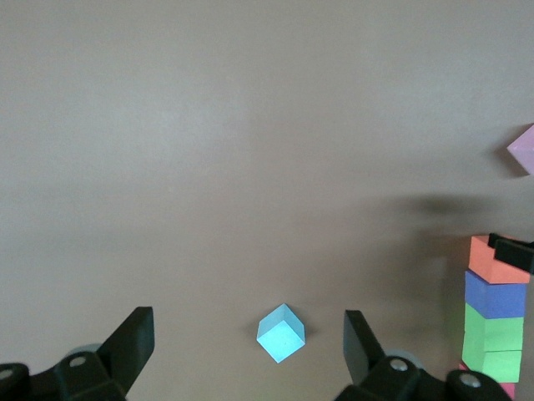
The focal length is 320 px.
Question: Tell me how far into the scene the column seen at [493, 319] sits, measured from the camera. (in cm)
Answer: About 53 cm.

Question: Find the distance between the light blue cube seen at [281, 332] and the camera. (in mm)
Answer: I'd estimate 548 mm.

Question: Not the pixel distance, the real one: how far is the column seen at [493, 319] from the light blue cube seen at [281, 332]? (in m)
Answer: Approximately 0.35 m.

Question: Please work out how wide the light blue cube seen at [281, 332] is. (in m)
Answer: 0.08 m, roughly.

